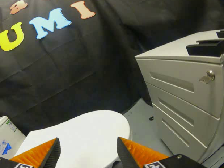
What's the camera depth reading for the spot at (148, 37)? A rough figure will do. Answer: roughly 0.92 m
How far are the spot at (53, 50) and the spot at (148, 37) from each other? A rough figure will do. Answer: roughly 0.83 m
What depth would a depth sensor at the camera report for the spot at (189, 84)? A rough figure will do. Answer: roughly 0.25 m
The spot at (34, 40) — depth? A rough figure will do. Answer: roughly 0.84 m
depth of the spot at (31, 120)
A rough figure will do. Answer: roughly 0.89 m
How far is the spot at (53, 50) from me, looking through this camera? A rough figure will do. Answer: roughly 0.92 m
